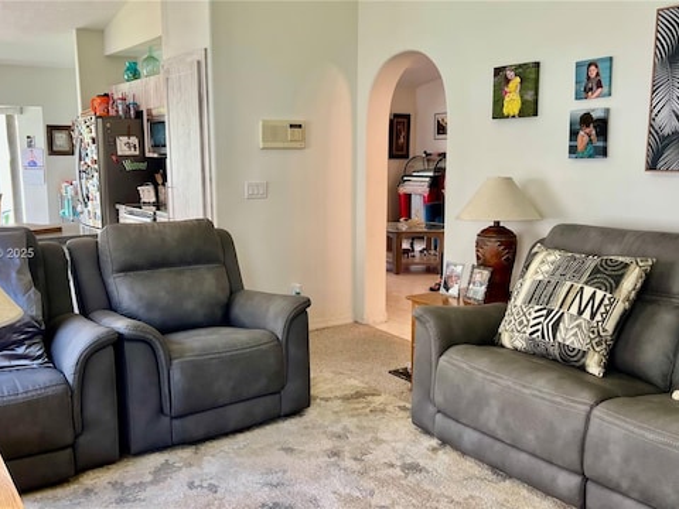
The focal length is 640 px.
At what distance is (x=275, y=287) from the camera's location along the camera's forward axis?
4.78 metres

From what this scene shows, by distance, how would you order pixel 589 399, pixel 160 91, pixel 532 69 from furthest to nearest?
pixel 160 91, pixel 532 69, pixel 589 399

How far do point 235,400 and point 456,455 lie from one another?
3.39ft

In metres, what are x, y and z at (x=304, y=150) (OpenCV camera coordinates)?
(-0.26, -0.77, 4.74)

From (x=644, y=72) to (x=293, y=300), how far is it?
2.00 metres

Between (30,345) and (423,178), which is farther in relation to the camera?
(423,178)

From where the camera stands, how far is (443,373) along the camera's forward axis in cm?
287

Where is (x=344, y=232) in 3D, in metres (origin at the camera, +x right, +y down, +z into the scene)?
(0.04, -0.17, 5.03)

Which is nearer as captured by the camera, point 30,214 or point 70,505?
point 70,505

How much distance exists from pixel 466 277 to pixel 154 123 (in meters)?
3.14

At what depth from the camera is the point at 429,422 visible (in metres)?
3.04

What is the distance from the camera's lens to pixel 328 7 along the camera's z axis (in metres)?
4.69

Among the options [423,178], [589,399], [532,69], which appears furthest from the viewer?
[423,178]

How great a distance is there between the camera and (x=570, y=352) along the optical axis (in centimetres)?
268

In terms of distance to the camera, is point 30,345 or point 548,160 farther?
point 548,160

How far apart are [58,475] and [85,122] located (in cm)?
430

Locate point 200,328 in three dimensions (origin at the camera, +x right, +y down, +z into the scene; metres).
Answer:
(-0.72, 0.38, 3.28)

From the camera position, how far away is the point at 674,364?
8.53 ft

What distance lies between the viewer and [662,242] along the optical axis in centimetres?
281

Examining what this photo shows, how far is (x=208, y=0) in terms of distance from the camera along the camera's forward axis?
4.23 metres

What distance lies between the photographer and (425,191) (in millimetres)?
8187

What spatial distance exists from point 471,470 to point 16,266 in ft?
7.11

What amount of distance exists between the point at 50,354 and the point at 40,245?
1.95 ft
